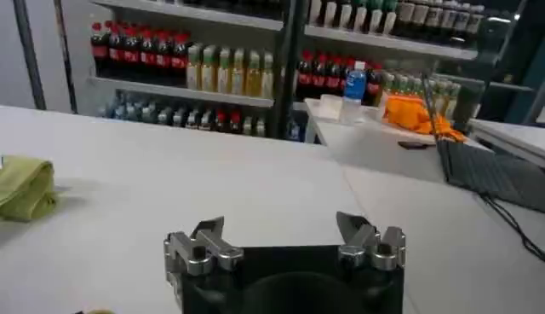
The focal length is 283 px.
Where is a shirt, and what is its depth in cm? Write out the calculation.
Pixel: (25, 188)
Edge pixels: (28, 157), (28, 220)
Size in pixels = 220 - 157 = 63 px
Physical size ≈ 8.1 cm
Distance = focal length × physical size / size in pixels = 283 × 8.1 / 63 = 36.4 cm
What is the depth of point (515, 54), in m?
2.37
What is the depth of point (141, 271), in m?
0.30
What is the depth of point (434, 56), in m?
1.62
